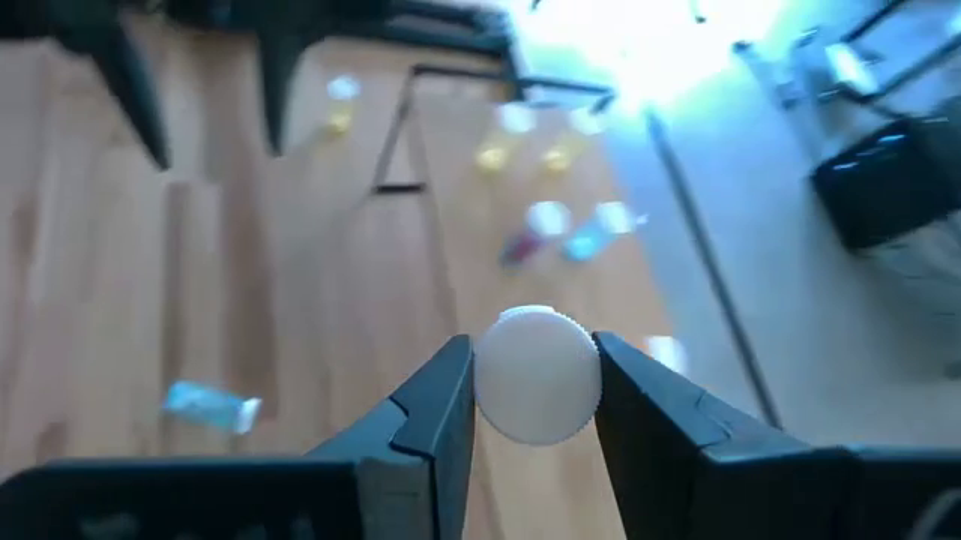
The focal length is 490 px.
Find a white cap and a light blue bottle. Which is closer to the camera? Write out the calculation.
White cap: at (535, 351), depth ~ 9.4 cm
Light blue bottle: at (611, 222), depth ~ 35.8 cm
Depths: 9.4 < 35.8
Answer: white cap
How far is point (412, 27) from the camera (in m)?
0.631
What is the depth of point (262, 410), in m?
0.404
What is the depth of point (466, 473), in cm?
8.7
